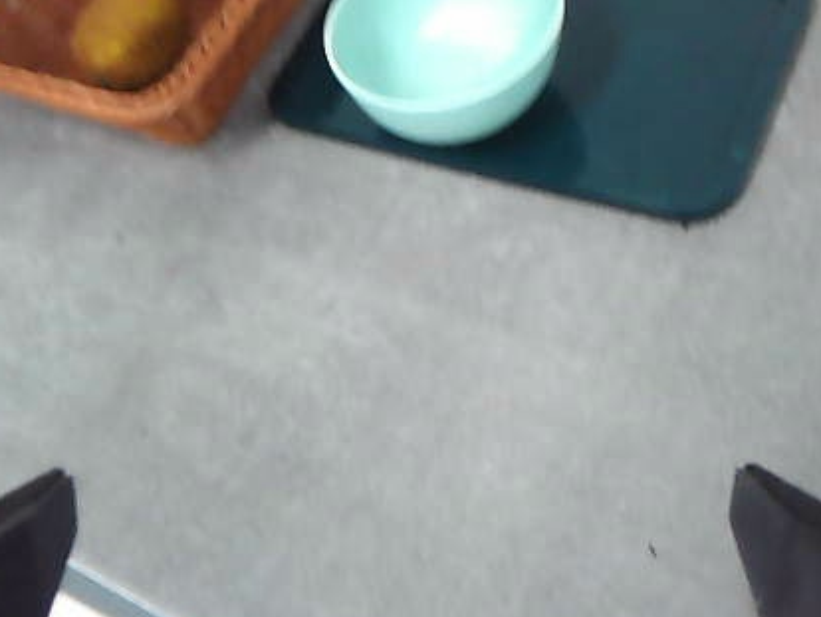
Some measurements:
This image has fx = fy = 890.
Sideways adjustment for the dark teal plate located at [649, 123] in inches? Digits only. Count right as positive.
4.8
you're the gripper. is the mint-green bowl located at [447, 24] less than 6.9 in from your fingertips?
no
Along the direction of approach, how far does the dark teal plate located at [649, 123] lie ahead of the tips in inches? Digits only.
13.4
